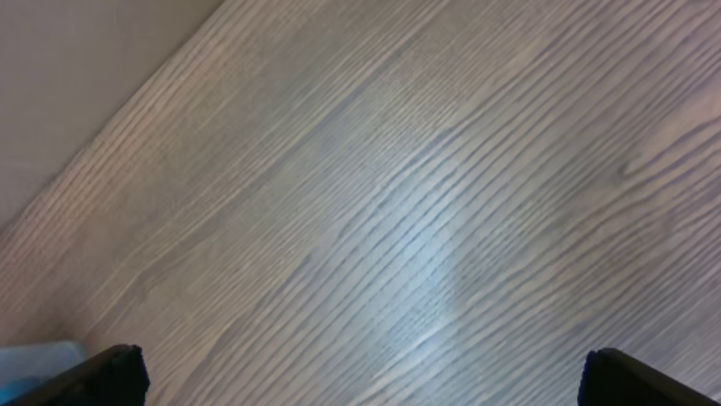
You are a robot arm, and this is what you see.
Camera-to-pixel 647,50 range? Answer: 379 mm
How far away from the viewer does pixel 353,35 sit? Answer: 443 mm
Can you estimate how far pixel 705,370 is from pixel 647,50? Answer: 254 mm
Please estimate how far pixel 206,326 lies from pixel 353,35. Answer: 312 mm
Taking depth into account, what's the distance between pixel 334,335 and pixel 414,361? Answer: 74 mm
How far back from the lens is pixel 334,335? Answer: 423 mm
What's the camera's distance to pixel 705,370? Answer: 351 mm
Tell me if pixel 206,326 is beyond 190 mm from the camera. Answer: Yep
